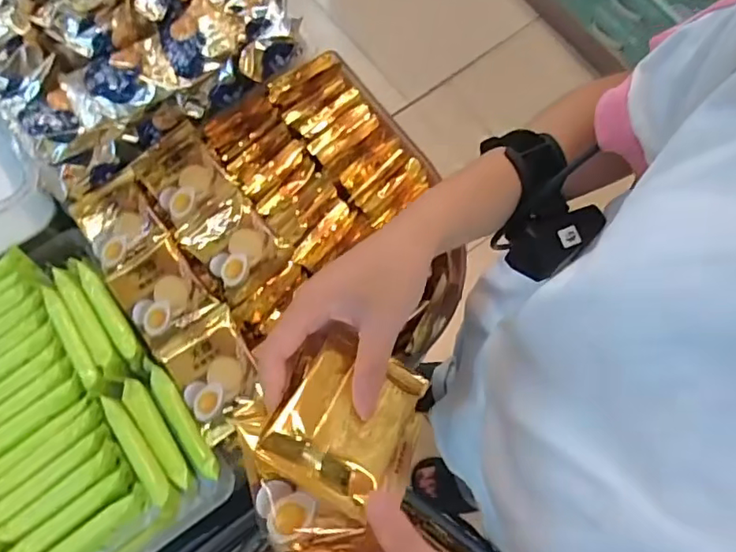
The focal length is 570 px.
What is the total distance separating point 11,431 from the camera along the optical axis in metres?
0.457

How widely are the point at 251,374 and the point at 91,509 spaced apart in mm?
159

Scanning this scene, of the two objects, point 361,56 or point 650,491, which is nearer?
point 650,491

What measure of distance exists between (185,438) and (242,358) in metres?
0.077

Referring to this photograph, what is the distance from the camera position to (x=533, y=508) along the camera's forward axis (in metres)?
0.328

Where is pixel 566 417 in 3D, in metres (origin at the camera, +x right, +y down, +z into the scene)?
(0.102, 0.073, 0.293)

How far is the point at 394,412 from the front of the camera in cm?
33.2

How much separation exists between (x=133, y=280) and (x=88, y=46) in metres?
0.205

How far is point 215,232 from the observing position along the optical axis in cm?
50.1

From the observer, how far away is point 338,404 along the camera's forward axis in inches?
12.70

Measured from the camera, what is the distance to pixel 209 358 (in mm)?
463

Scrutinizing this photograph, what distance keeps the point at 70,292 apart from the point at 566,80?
1.400 metres

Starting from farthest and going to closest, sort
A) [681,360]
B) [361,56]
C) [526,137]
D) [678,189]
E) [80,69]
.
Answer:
[361,56] → [80,69] → [526,137] → [678,189] → [681,360]

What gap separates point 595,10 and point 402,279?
146.6 cm

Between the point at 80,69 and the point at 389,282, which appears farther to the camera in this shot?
the point at 80,69

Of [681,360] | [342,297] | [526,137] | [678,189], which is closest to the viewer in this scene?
[681,360]

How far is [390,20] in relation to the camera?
1729mm

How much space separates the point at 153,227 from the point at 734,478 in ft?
1.496

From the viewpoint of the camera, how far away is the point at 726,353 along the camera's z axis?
0.677ft

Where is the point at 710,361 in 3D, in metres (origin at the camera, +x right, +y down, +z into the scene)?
(0.126, 0.032, 0.212)

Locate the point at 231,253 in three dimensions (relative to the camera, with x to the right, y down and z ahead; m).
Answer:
(-0.119, -0.019, 0.489)

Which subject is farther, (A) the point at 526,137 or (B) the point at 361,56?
(B) the point at 361,56

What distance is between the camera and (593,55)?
155.0 centimetres
